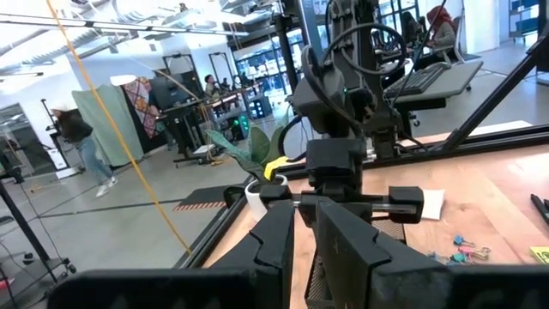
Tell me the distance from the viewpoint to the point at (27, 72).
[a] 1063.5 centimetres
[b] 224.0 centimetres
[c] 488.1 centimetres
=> [c]
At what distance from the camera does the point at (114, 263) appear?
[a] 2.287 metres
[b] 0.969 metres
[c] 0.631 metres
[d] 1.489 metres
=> [a]
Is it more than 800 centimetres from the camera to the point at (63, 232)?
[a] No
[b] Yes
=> [a]
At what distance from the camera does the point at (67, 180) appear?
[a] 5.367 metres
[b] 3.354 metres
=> [a]
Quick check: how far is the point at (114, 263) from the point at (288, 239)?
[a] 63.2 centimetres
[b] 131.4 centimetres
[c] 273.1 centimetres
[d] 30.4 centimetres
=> [c]
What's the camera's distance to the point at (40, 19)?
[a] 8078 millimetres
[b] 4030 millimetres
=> [b]
